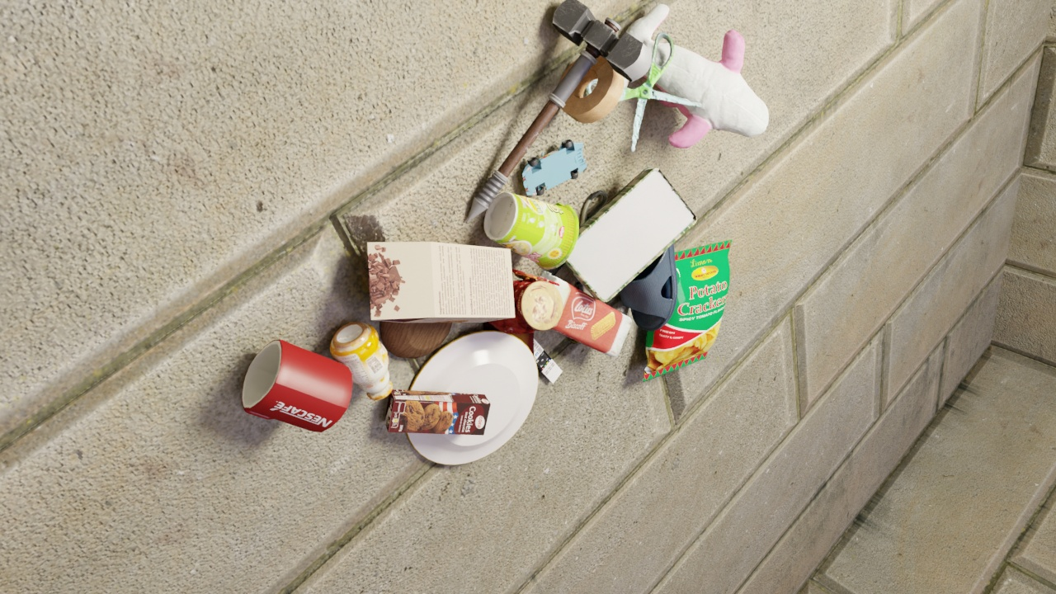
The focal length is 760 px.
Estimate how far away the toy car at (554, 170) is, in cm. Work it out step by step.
Opposite edges: (522, 182), (584, 153)
Actual span across the line of sight ≈ 9.8 cm
Apparent span = √((584 - 522)² + (182 - 153)²) = 68 px
Depth = focal length × actual span / apparent span = 760 × 9.8 / 68 = 109.5 cm
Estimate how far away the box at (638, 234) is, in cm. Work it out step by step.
Opposite edges: (578, 281), (677, 192)
Actual span across the line of sight ≈ 20.7 cm
Apparent span = √((677 - 578)² + (281 - 192)²) = 133 px
Depth = focal length × actual span / apparent span = 760 × 20.7 / 133 = 118.3 cm
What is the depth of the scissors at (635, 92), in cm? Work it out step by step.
Opposite edges: (584, 94), (669, 35)
Actual span across the line of sight ≈ 14.9 cm
Apparent span = √((669 - 584)² + (94 - 35)²) = 103 px
Depth = focal length × actual span / apparent span = 760 × 14.9 / 103 = 109.9 cm
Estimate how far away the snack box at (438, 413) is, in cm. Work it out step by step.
Opposite edges: (387, 411), (488, 415)
Actual span across the line of sight ≈ 14.4 cm
Apparent span = √((488 - 387)² + (415 - 411)²) = 101 px
Depth = focal length × actual span / apparent span = 760 × 14.4 / 101 = 108.4 cm
